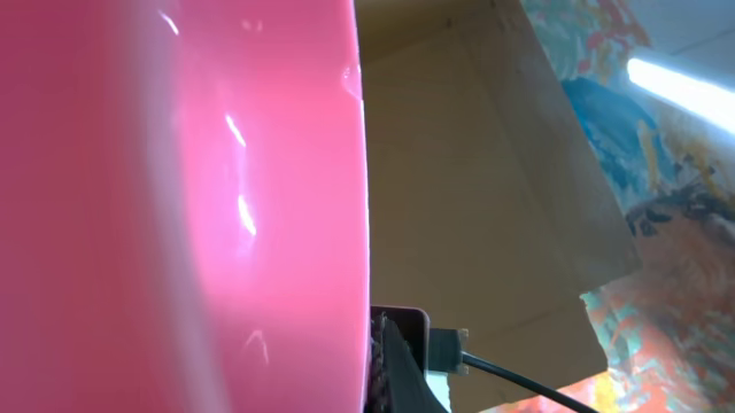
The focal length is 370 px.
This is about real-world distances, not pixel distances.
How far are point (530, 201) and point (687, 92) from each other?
236.0 cm

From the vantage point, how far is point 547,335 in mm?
808

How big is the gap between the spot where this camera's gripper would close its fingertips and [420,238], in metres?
0.737

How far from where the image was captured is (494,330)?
2.669 feet

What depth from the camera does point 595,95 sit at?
9.019 ft

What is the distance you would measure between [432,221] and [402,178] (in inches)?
4.57

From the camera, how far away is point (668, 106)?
2712mm

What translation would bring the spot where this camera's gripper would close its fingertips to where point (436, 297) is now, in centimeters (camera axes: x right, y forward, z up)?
(15.1, 72.6, -16.5)

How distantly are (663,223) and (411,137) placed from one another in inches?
115.01

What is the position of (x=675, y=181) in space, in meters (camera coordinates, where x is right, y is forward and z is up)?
(2.295, 2.756, 0.193)

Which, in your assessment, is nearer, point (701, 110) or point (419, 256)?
point (419, 256)

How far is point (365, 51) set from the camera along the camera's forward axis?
0.810 m

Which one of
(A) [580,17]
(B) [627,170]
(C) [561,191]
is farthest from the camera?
(B) [627,170]

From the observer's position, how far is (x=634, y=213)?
9.207 feet

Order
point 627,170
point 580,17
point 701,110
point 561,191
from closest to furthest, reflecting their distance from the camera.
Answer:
point 561,191
point 701,110
point 580,17
point 627,170

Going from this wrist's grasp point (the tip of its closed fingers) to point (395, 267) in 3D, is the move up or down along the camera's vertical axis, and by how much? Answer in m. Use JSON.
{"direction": "down", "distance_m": 0.100}

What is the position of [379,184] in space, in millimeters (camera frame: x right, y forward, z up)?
(23, 829, 52)

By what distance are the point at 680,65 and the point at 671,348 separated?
6.906ft

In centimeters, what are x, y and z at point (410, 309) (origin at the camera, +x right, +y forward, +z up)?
(2.2, 20.0, -5.5)

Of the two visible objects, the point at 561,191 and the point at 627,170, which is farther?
the point at 627,170

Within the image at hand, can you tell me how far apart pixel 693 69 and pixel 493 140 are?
247.7 cm

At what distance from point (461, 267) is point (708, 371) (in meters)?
3.353

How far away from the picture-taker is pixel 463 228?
813 mm

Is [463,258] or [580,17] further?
[580,17]

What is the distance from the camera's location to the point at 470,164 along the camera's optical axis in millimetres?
809

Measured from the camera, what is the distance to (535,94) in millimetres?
794
